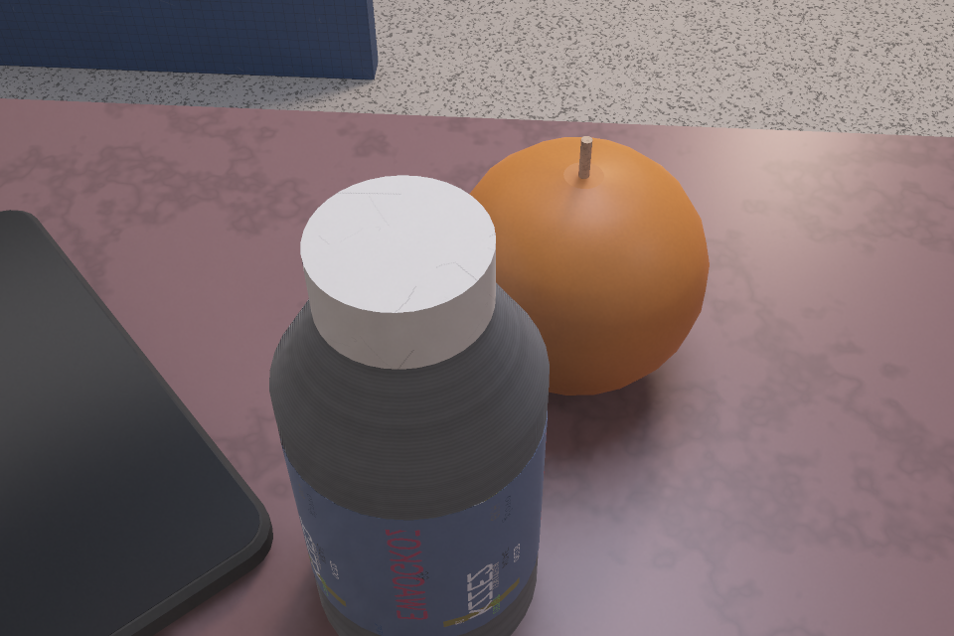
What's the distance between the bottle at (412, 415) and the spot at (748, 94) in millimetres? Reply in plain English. distance from the bottle at (412, 415) to the spot at (748, 94) is roughly 1299 mm
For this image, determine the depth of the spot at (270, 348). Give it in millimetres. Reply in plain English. The spot at (270, 348) sits 288 mm from the camera.
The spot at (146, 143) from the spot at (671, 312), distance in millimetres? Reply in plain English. The 3D distance between the spot at (146, 143) and the spot at (671, 312) comes to 185 mm.
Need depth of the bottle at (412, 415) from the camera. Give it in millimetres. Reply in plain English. By my estimate, the bottle at (412, 415) is 172 mm from the camera.
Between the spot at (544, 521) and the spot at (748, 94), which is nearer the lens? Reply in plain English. Between the spot at (748, 94) and the spot at (544, 521), the one closer to the camera is the spot at (544, 521).
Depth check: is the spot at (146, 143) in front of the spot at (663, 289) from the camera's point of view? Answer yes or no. no
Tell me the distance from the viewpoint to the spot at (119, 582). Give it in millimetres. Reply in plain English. The camera is separated from the spot at (119, 582) by 234 mm.
